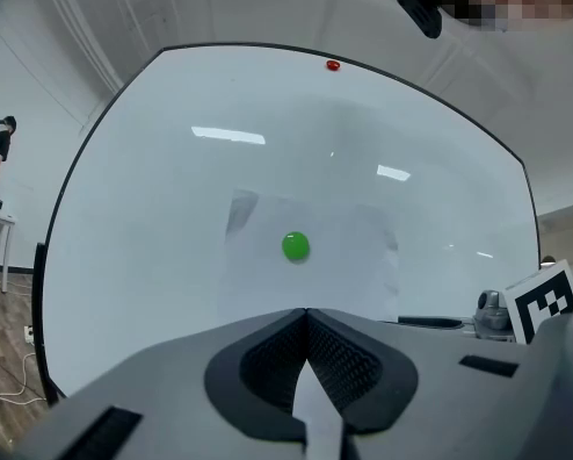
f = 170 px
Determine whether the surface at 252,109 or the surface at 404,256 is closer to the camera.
surface at 404,256
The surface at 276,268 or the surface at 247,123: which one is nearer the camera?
surface at 276,268
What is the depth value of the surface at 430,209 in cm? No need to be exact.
21
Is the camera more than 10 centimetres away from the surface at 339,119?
Yes.
